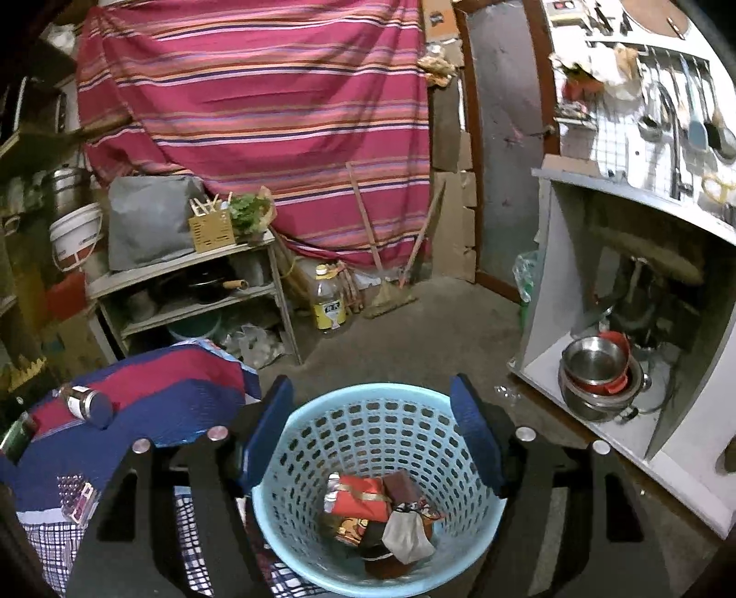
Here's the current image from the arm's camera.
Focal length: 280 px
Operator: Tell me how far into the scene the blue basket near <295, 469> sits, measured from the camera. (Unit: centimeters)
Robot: 28.4cm
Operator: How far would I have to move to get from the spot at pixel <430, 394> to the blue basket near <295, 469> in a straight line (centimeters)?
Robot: 18.6cm
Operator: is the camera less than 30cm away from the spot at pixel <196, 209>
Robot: No
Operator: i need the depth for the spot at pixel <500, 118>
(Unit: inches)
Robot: 45.0in
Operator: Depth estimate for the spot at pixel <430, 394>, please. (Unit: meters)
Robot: 0.319m
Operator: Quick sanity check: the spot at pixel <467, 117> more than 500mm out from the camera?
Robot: Yes
